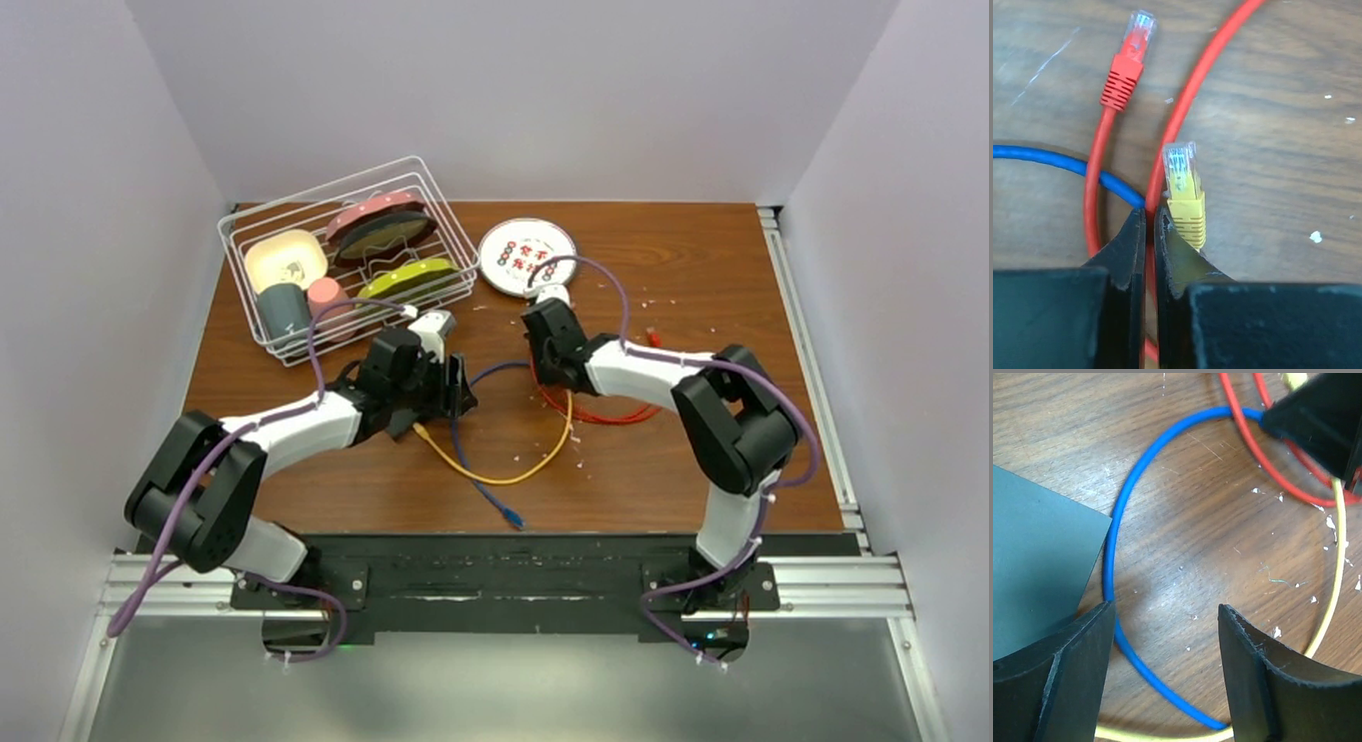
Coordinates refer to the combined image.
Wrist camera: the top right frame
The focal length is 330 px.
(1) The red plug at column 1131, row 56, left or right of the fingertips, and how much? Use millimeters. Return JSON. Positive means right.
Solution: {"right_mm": -8}
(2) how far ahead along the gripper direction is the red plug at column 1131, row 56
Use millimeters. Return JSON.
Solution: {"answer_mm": 48}
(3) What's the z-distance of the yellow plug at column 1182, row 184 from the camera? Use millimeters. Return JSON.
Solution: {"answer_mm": 126}
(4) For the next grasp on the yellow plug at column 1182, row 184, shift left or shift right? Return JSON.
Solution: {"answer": "right"}
